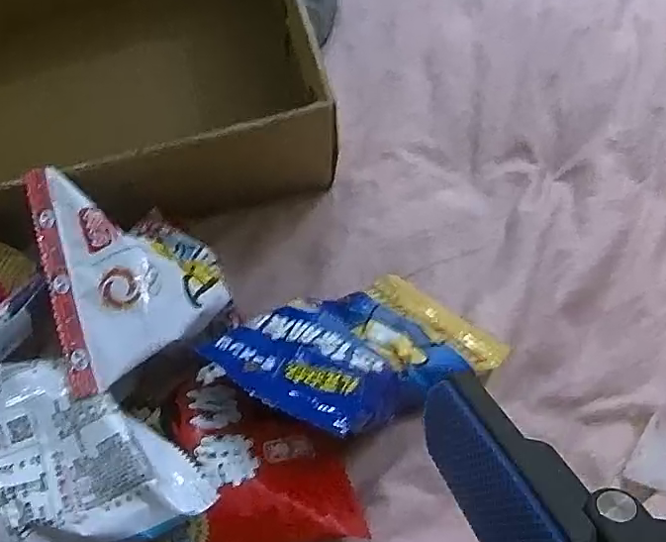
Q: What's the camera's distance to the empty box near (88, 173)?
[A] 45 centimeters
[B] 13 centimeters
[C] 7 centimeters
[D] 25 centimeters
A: [D]
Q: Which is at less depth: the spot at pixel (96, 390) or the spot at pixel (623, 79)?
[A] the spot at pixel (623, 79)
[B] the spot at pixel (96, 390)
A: [B]
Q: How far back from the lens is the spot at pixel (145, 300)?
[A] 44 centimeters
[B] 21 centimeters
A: [B]
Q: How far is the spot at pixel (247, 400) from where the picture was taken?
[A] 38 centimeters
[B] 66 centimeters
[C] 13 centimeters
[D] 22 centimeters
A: [D]
